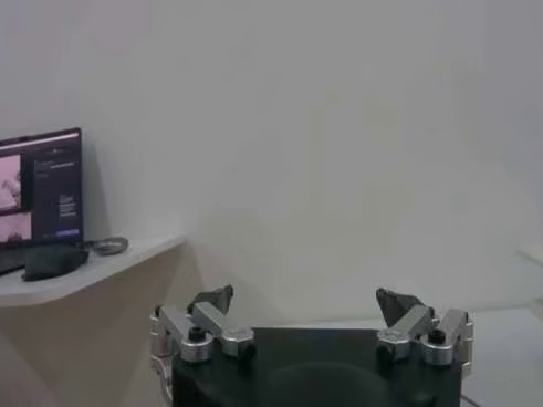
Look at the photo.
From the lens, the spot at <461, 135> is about 0.627 meters away.
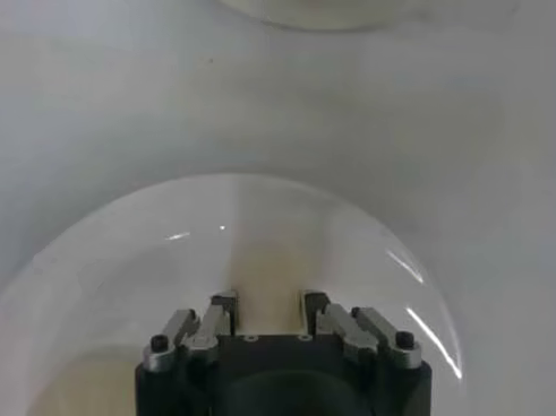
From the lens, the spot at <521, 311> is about 0.286 meters away.
